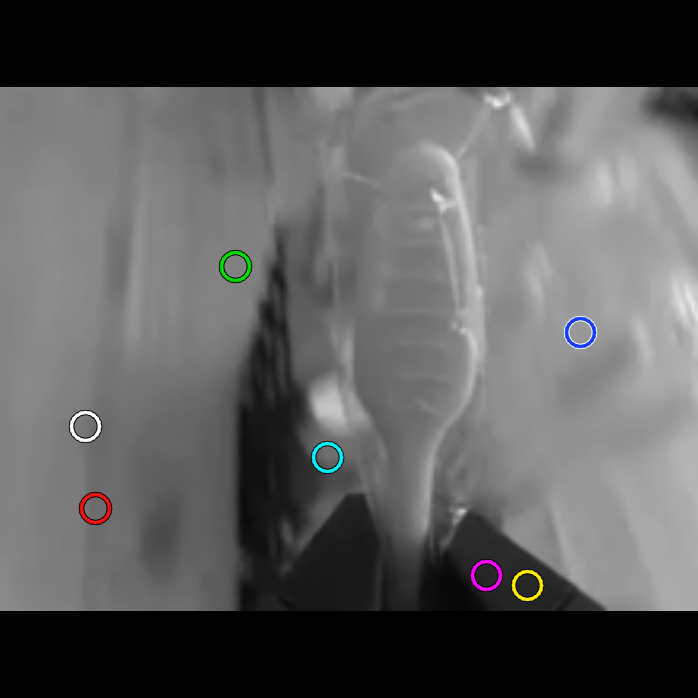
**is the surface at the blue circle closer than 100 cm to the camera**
Yes

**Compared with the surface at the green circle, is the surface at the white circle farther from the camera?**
No

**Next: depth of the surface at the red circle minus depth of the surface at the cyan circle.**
6.6 cm

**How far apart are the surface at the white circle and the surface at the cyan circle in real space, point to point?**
14.9 cm

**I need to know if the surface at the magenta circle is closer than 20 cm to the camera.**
Yes

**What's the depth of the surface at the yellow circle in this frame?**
7.6 cm

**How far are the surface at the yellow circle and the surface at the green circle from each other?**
40.0 cm

